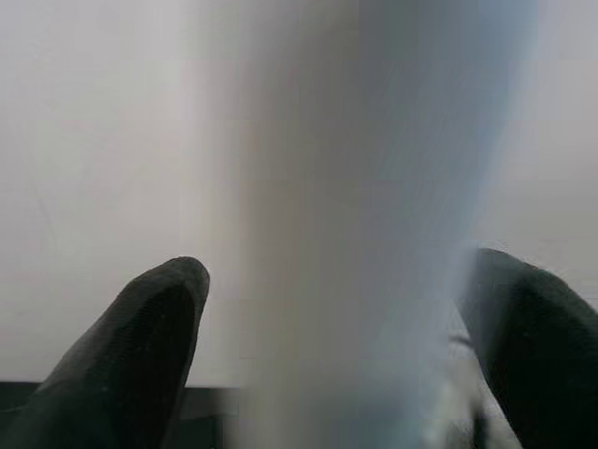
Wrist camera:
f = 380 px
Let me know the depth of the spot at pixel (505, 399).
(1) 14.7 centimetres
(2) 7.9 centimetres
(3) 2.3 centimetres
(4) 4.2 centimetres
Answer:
2
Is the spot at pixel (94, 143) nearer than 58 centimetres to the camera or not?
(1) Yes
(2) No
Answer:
1
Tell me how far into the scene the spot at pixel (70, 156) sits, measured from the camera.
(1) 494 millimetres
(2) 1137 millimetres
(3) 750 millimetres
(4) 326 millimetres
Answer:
4
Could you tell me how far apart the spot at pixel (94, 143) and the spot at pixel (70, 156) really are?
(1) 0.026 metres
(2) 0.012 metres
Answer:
1
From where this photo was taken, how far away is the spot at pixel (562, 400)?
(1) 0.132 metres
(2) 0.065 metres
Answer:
2
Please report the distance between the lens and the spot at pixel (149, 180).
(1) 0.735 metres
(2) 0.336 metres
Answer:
2
